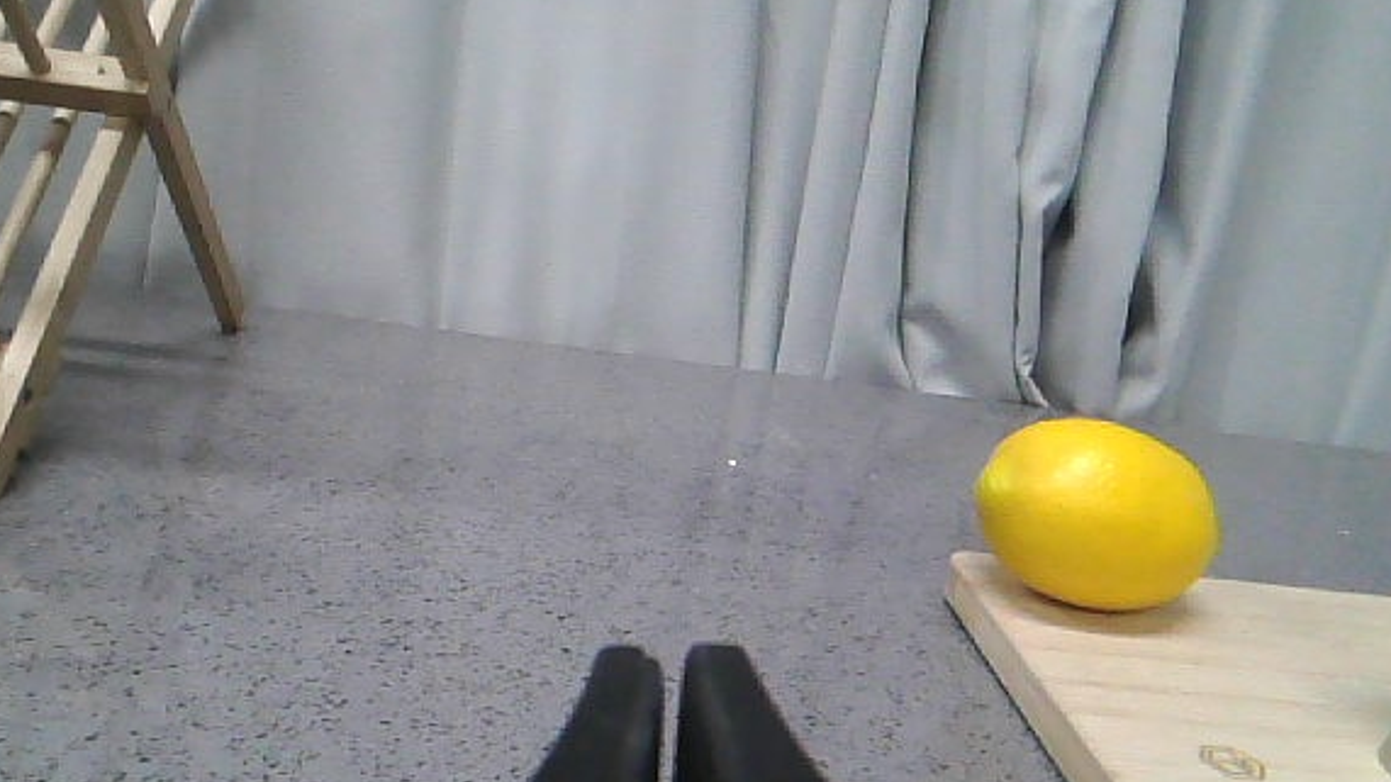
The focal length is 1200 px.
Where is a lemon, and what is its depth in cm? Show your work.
Location: (1097, 512)
Opposite edges: (986, 470), (1209, 560)
Apparent size = √((1209 - 986)² + (560 - 470)²) = 240 px
True size ≈ 7.9 cm
Distance = focal length × true size / apparent size = 1200 × 7.9 / 240 = 39.5 cm
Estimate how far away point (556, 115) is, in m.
0.751
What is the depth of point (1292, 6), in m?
0.731
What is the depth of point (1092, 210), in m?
0.752
